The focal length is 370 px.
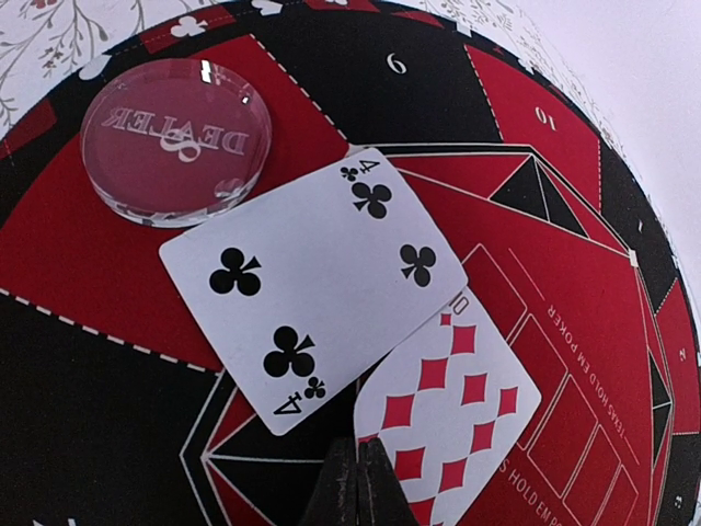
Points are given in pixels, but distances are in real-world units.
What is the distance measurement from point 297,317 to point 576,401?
132 millimetres

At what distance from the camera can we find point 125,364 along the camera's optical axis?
81 millimetres

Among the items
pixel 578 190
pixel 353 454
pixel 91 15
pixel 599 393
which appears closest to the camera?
pixel 353 454

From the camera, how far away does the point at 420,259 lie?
125mm

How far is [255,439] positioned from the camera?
0.089 meters

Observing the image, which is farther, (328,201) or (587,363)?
(587,363)

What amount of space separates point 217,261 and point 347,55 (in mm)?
111

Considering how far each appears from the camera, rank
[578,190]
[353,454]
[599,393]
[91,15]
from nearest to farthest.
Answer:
[353,454]
[91,15]
[599,393]
[578,190]

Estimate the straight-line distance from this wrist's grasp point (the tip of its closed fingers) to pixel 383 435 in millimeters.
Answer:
12

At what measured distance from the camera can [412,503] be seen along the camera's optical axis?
9.8cm

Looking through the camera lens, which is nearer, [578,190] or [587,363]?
[587,363]

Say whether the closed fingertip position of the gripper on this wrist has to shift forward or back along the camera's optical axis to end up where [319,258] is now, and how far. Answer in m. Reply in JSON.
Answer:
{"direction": "forward", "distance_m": 0.018}

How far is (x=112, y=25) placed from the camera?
0.110m

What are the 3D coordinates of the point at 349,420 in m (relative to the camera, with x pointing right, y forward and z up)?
(-0.001, 0.100, -0.045)

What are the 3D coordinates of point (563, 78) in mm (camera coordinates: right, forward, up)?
(183, 262, 158)

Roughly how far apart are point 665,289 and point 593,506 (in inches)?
7.32

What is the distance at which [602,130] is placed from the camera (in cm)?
26.0

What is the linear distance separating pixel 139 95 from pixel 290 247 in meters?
0.070

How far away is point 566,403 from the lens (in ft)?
0.450

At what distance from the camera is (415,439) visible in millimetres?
105

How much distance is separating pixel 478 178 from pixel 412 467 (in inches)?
4.70

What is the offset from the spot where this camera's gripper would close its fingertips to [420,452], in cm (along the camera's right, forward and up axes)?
(2.0, 1.1, -0.7)

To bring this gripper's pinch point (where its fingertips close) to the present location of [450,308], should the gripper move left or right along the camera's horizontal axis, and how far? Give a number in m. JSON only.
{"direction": "right", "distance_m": 0.033}

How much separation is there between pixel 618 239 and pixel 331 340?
0.679ft

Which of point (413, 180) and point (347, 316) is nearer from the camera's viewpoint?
point (347, 316)

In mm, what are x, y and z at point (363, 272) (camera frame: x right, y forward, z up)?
(3, 115, -3)

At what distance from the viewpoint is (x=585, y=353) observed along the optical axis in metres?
0.152
